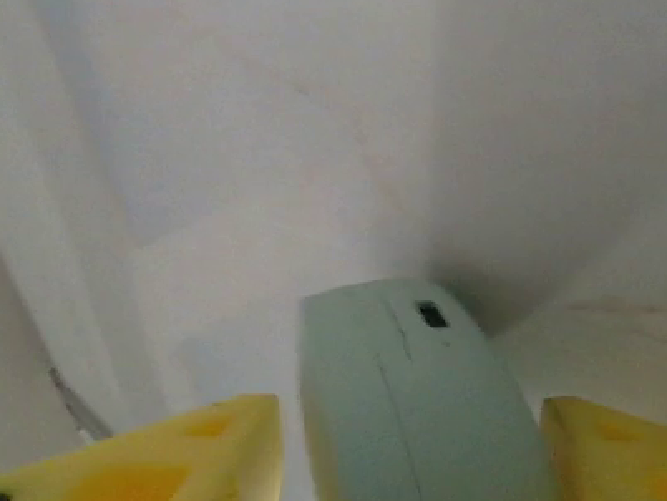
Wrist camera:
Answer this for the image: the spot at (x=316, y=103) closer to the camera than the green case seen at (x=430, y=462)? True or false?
false

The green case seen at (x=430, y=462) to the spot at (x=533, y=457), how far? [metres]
0.012 metres

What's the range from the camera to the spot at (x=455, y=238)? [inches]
4.1 inches

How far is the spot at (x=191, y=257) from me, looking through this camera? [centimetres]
21.0 centimetres

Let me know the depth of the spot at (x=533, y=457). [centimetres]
7.5 centimetres

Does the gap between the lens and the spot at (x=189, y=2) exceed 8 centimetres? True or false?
true

